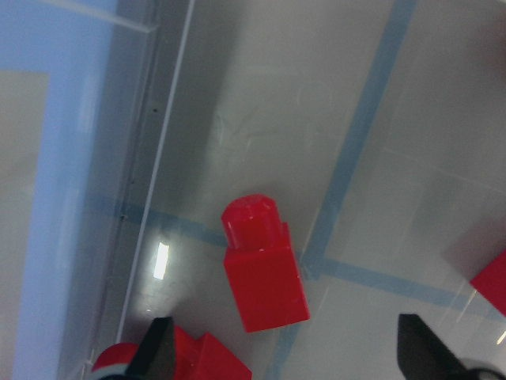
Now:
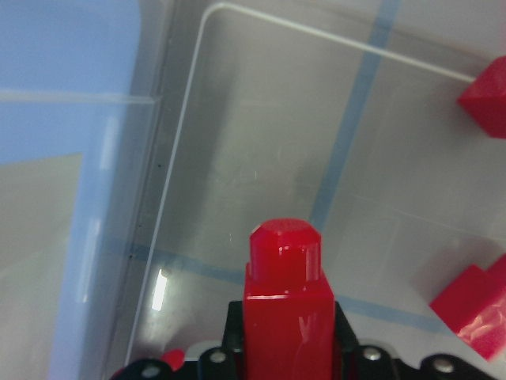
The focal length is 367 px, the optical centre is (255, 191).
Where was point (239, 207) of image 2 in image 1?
[249, 162]
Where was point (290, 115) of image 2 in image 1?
[312, 50]
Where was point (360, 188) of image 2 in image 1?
[392, 142]
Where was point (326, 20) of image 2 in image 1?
out of view
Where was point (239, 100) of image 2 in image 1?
[251, 29]
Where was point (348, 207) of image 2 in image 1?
[377, 163]
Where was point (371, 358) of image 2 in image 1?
on the gripper
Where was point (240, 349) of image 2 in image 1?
on the gripper
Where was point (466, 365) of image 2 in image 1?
on the gripper
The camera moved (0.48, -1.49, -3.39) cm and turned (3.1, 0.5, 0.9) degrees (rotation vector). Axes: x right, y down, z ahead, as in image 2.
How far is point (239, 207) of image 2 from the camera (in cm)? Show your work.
Match in image 1: (249, 162)
Lens distortion: small
With the camera's turn undone = (249, 162) rotated by (-3.1, -0.5, -0.9) degrees = (246, 182)
Shift in y = 182 - 207 = -25 px
Pixels from centre = 182 - 191 = -9 px
Depth = (focal length * move down - pixels from centre * move ahead) / shift = (367 * (-1.49) - (-9) * (-3.39)) / (-25) = (-546.83 - 30.51) / (-25) = -577.34 / (-25) = 23.1 cm
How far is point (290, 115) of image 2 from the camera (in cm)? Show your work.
Match in image 1: (312, 50)
Lens distortion: small
With the camera's turn undone = (312, 50) rotated by (-3.1, -0.5, -0.9) degrees = (306, 72)
Shift in y = 72 - 115 = -43 px
Pixels from centre = 72 - 191 = -119 px
Depth = (focal length * move down - pixels from centre * move ahead) / shift = (367 * (-1.49) - (-119) * (-3.39)) / (-43) = (-546.83 - 403.41) / (-43) = -950.24 / (-43) = 22.1 cm
